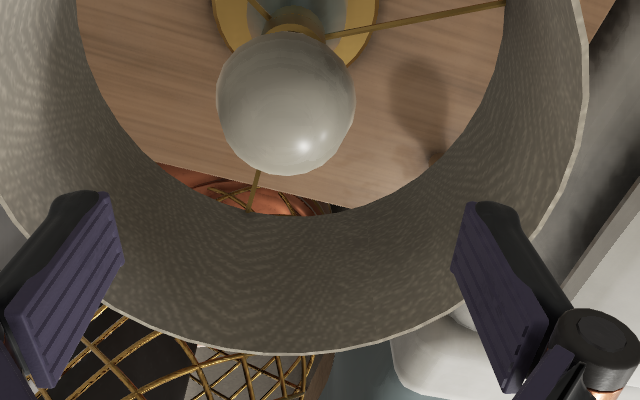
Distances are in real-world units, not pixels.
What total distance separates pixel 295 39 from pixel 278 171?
5.2 cm

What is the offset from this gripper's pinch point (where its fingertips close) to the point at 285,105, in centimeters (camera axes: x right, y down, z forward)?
(-0.4, -4.3, 3.7)

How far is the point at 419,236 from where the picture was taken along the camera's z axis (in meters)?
0.26

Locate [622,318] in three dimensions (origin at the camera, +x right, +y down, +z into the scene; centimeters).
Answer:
(34.5, 13.5, 54.1)

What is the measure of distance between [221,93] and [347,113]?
50 mm

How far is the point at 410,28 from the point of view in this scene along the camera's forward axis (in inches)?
17.94

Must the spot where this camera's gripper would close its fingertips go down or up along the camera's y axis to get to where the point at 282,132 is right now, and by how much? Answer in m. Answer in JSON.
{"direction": "up", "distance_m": 0.034}

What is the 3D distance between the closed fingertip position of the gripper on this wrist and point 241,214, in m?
0.19

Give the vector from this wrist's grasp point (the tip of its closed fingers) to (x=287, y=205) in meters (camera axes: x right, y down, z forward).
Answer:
(-0.058, 0.003, 0.832)

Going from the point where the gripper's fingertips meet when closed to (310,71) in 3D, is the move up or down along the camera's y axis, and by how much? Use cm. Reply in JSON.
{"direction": "up", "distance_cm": 5.6}

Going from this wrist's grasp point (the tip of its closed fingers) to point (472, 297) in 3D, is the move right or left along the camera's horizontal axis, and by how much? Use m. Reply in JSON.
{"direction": "right", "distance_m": 0.049}

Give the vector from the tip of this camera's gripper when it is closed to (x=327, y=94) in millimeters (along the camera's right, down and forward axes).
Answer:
(11, -48, 42)

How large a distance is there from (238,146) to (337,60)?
5.2 centimetres

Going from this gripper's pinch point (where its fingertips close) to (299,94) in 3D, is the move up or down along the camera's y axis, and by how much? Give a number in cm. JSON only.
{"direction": "up", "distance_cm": 4.7}

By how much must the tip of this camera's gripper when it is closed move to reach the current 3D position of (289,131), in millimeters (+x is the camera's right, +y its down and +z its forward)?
(-3, -34, 42)

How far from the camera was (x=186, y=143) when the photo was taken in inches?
20.53

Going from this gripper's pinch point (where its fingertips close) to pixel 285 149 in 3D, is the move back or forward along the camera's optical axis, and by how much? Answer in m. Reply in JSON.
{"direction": "forward", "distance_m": 0.047}

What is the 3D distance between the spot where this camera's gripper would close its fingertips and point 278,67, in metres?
0.07

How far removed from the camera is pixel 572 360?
89mm

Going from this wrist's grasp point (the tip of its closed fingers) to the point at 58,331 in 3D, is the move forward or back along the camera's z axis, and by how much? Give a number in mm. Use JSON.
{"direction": "back", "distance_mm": 32}
